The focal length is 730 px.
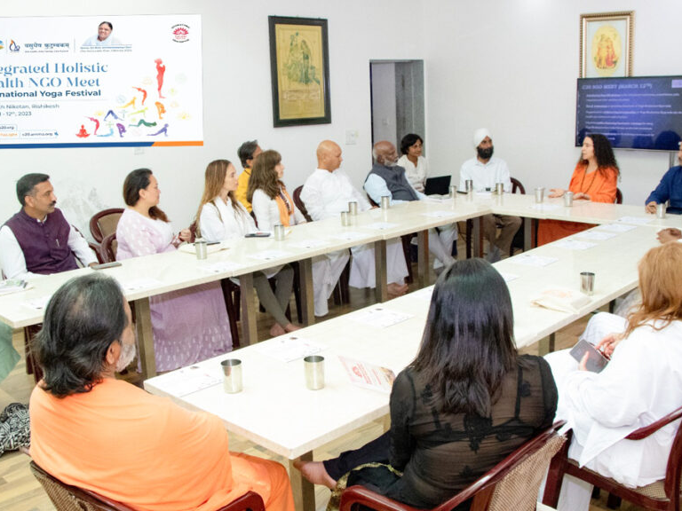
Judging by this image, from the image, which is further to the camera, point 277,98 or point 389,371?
point 277,98

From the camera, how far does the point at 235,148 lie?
22.3ft

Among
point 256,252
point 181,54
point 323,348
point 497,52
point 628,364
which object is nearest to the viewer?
point 628,364

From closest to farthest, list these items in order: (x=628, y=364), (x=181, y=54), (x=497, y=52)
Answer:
1. (x=628, y=364)
2. (x=181, y=54)
3. (x=497, y=52)

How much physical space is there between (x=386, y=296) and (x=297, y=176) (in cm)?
223

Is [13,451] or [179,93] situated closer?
[13,451]

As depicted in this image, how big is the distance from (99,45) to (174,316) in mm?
2749

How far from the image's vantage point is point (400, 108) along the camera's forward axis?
29.4ft

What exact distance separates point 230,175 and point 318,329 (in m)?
2.14

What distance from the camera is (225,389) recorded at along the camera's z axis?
243 cm

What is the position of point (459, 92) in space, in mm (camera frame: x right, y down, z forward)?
(1351, -1857, 8320)

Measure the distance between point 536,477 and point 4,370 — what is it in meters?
2.98

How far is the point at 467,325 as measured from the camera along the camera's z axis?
1.84 metres

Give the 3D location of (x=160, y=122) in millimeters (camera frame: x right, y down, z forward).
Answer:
(-1556, -1143, 6299)

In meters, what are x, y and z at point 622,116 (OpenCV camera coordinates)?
(2.67, -1.32, 6.90)

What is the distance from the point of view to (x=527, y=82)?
771cm

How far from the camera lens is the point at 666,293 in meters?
2.24

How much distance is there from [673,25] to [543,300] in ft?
15.1

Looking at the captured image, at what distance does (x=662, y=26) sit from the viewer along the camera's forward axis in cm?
664

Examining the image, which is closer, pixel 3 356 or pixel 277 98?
pixel 3 356

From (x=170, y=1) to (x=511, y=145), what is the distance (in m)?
3.88

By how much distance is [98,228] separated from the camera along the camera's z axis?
5.60m

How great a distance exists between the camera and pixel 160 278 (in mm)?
3904
